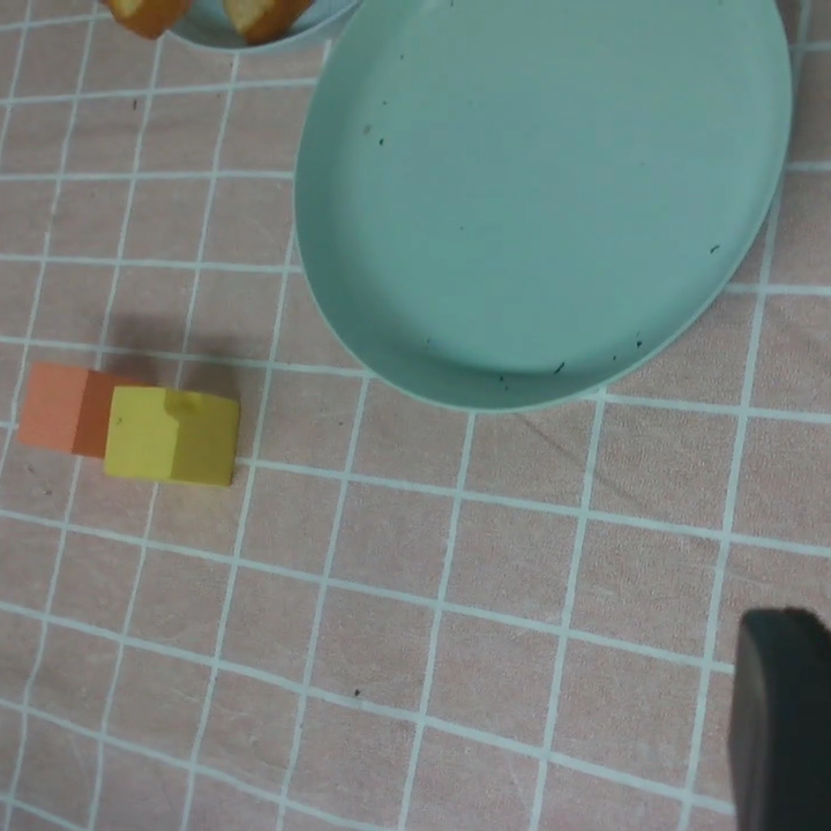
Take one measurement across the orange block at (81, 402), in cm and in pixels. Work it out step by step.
Real size ~ 3.4 cm
Edges: (71, 452), (88, 370)
Size in pixels = sqrt((88 - 71)**2 + (452 - 370)**2) = 84 px
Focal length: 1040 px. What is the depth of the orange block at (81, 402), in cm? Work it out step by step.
Depth = focal length * real size / size in pixels = 1040 * 3.4 / 84 = 42.1 cm
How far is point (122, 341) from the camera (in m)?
0.463
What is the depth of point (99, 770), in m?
0.431
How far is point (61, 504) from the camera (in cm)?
46.5
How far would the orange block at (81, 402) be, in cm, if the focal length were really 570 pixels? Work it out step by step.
Depth = focal length * real size / size in pixels = 570 * 3.4 / 84 = 23.1 cm
